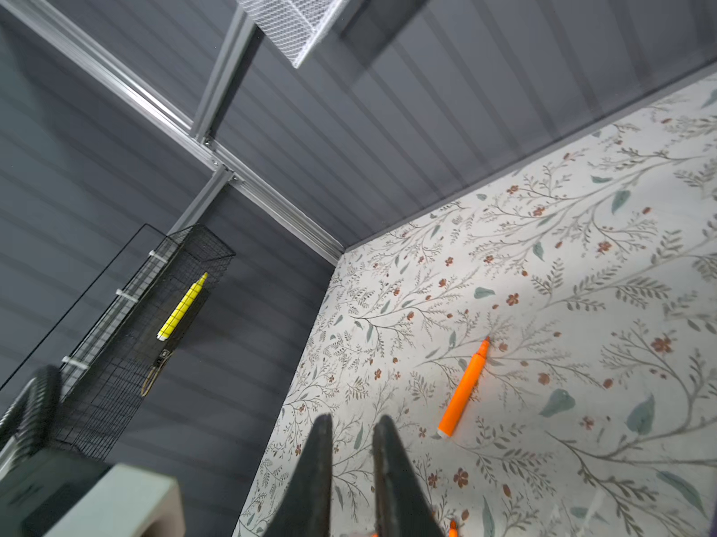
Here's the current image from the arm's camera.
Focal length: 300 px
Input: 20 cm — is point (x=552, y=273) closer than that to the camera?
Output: No.
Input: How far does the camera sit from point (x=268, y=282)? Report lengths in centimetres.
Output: About 77 cm.
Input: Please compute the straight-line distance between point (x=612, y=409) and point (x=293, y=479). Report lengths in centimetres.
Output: About 31 cm.
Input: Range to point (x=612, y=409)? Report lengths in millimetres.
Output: About 259 mm.
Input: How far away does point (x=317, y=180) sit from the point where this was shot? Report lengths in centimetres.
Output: About 74 cm.
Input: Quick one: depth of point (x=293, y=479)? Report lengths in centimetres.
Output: About 7 cm.
